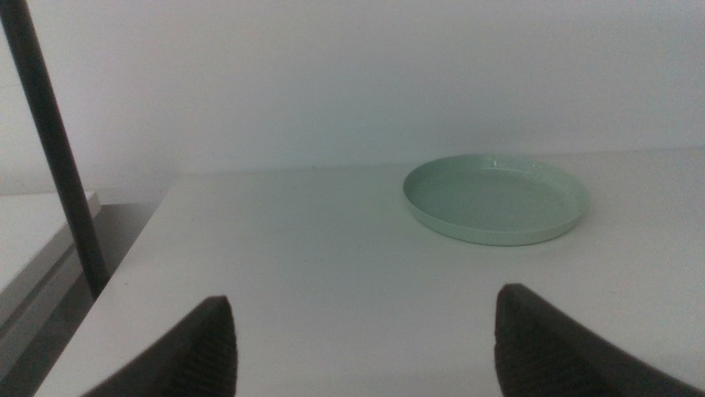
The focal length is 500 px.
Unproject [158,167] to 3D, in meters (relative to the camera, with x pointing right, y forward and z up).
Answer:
(-0.253, 0.654, 0.042)

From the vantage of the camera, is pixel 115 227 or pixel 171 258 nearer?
pixel 171 258

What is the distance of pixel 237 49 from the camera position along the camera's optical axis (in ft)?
1.928

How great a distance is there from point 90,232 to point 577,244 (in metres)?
0.430

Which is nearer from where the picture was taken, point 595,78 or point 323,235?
point 323,235

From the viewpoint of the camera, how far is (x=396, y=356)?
0.351 metres

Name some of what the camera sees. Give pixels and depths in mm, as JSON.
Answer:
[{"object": "shallow round mint green bowl", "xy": [496, 197], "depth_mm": 548}]

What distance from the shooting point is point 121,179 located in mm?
660

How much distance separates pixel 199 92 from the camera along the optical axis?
61.0 centimetres

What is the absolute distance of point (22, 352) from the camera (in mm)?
454

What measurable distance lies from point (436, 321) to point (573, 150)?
395mm

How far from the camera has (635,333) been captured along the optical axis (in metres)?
0.358

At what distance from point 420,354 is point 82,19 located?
518 mm

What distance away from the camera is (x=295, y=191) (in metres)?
0.606

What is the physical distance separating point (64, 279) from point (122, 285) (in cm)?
13.7

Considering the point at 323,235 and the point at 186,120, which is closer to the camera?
the point at 323,235

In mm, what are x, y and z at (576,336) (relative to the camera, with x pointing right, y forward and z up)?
(40, 90, -25)

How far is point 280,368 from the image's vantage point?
0.345 m
